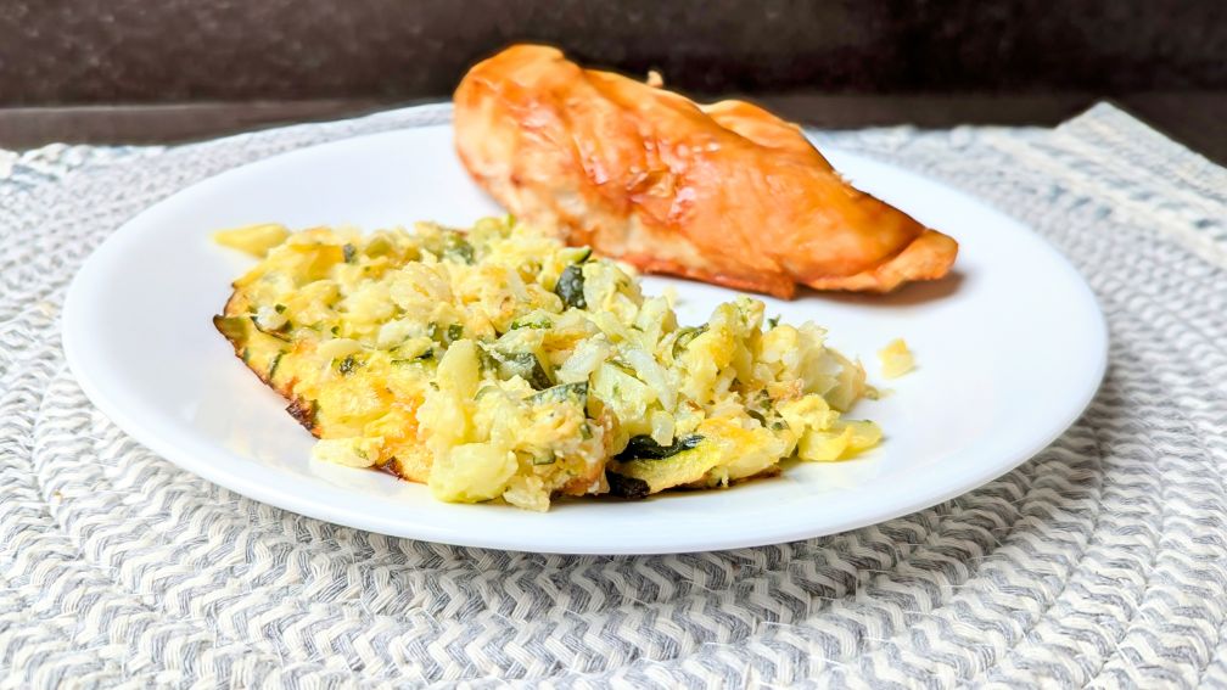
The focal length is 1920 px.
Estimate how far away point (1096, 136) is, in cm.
65.8
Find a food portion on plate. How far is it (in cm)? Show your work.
Pixel: (528, 366)
Edges: (224, 312), (878, 430)
Apparent size = sqrt((878 - 224)^2 + (430 - 312)^2) = 665 px
Actual size: about 14.8 cm
Distance = focal length * actual size / apparent size = 1920 * 14.8 / 665 = 42.7 cm
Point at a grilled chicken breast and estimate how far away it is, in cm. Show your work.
Pixel: (678, 181)
Edges: (454, 97), (947, 270)
Apparent size = sqrt((947 - 454)^2 + (270 - 97)^2) = 522 px
Actual size: about 14.5 cm
Distance = focal length * actual size / apparent size = 1920 * 14.5 / 522 = 53.3 cm
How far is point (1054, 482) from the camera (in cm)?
44.9
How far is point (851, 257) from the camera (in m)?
0.504
